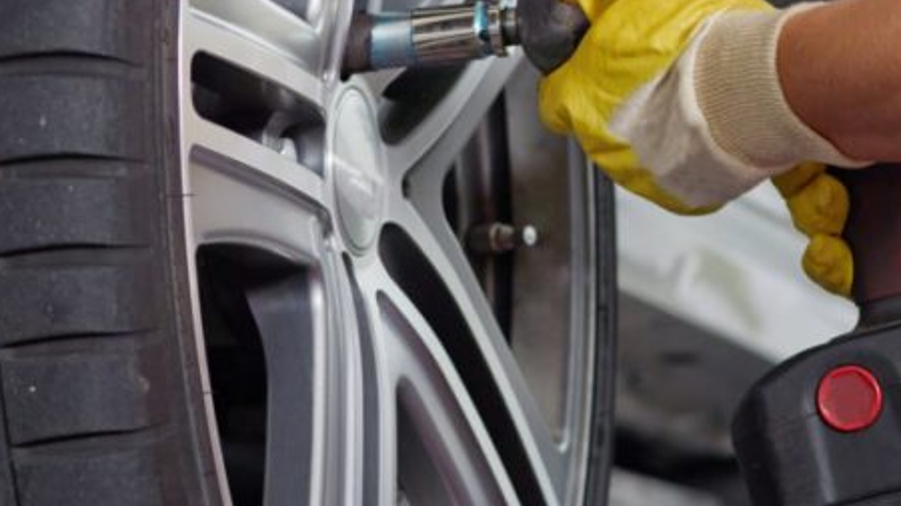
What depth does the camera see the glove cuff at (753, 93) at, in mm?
1337 mm

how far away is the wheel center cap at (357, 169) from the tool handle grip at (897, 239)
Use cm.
22.8 cm

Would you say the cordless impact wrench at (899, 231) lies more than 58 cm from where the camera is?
yes

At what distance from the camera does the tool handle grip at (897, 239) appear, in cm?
144.9 cm

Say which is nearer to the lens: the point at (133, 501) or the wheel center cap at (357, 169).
the point at (133, 501)

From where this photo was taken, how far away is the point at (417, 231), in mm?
1497 mm

